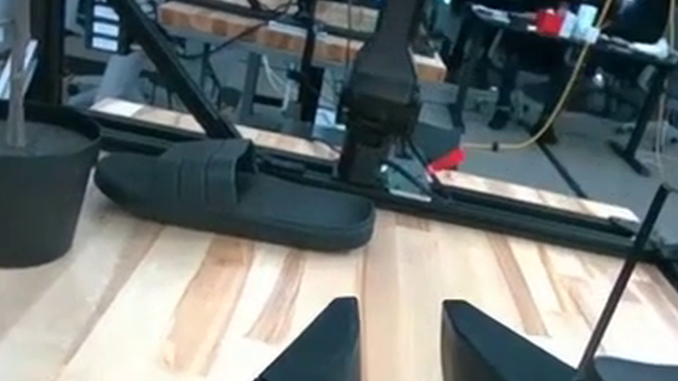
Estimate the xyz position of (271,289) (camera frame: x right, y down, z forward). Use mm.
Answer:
(-55, 81, 504)

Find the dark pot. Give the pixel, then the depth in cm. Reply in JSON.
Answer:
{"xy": [10, 181], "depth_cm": 42.2}

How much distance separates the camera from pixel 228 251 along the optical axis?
547 mm

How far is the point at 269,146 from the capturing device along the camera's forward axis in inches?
29.96

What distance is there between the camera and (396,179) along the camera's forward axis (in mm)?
720

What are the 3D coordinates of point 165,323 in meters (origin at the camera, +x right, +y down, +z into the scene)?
(-0.122, 0.094, 0.436)

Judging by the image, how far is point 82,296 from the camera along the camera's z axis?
0.445 metres

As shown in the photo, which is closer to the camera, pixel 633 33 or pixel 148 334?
pixel 148 334

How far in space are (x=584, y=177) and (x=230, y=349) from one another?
379.8 centimetres

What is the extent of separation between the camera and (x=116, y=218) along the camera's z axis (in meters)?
0.561

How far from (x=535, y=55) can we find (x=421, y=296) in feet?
13.016

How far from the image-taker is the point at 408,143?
2.426ft

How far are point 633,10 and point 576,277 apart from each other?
4348 millimetres

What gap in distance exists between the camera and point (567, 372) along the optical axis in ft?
0.247

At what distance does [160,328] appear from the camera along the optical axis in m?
0.430

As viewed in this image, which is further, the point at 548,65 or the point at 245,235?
the point at 548,65

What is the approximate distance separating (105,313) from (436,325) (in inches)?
10.06

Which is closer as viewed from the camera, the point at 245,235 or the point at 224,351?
the point at 224,351
